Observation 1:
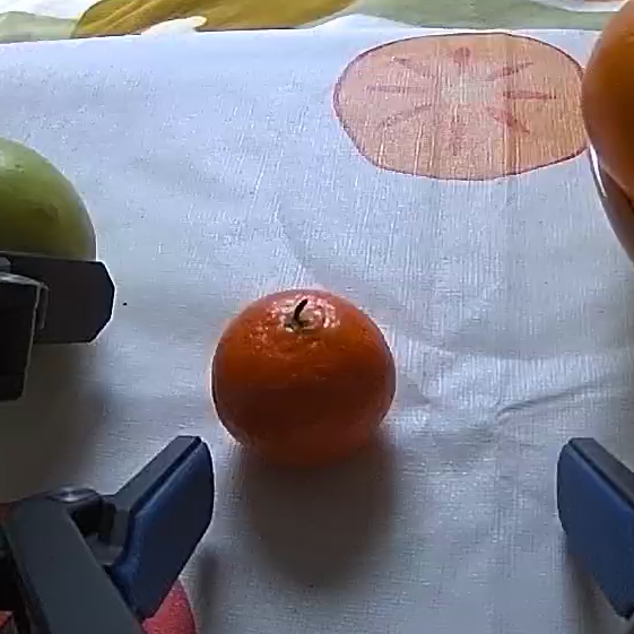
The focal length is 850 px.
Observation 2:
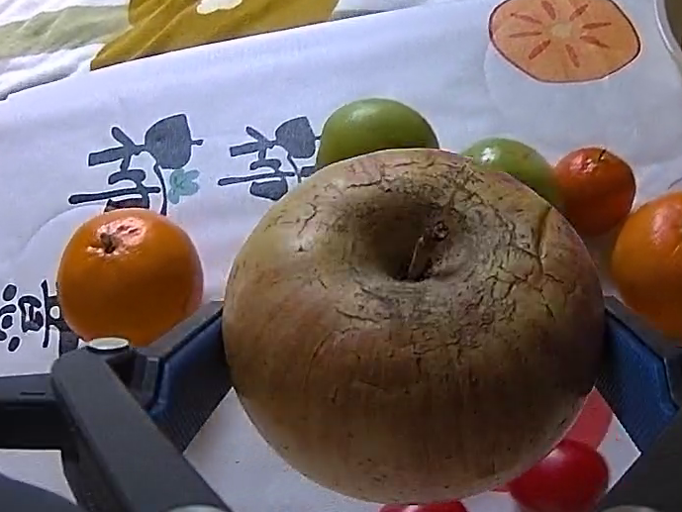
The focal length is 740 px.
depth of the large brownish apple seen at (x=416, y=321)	11 centimeters
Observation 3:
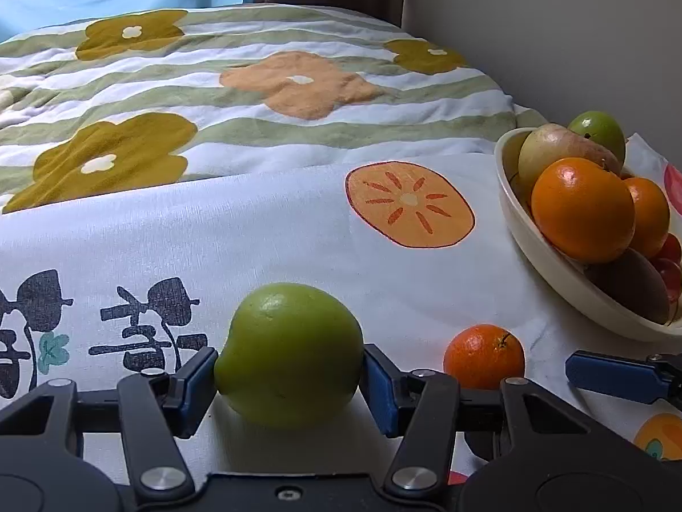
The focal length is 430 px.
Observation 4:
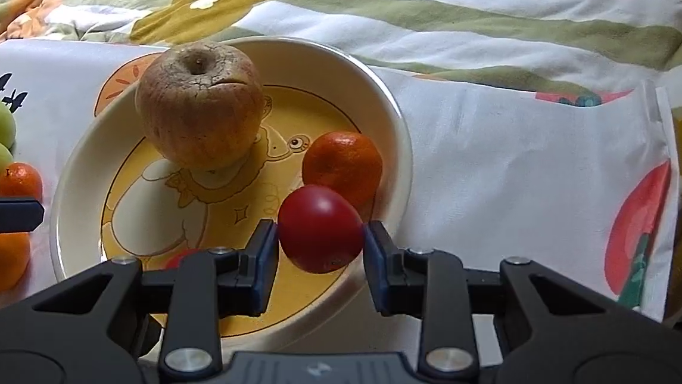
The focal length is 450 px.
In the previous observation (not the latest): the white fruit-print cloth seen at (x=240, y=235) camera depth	22 centimeters
